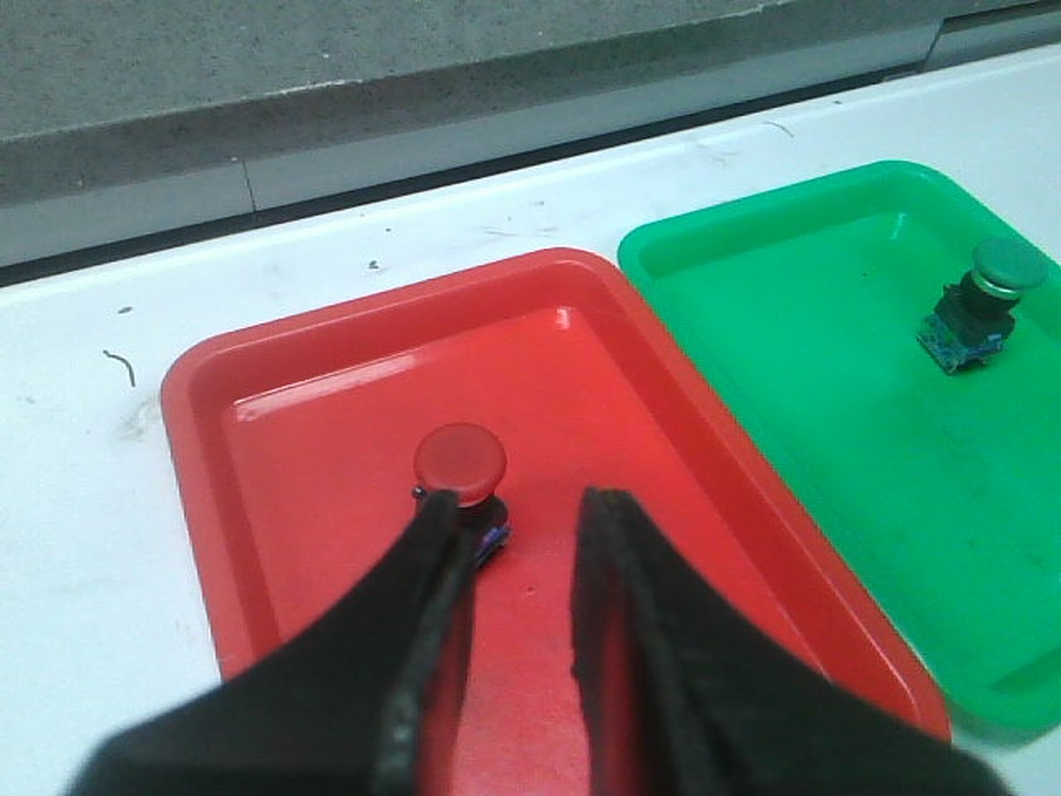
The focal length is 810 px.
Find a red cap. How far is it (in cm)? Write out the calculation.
Position in the image: (458, 456)
Opposite edges: (421, 441), (498, 480)
Apparent size = sqrt((498 - 421)^2 + (480 - 441)^2) = 86 px
Real size ≈ 3.7 cm
Depth = focal length * real size / apparent size = 810 * 3.7 / 86 = 34.8 cm
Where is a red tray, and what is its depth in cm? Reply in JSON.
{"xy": [300, 415], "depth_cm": 43.7}
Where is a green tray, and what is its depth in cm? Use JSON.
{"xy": [793, 291], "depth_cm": 52.6}
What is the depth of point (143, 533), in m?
0.389
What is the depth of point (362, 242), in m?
0.536
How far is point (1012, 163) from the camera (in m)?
0.640
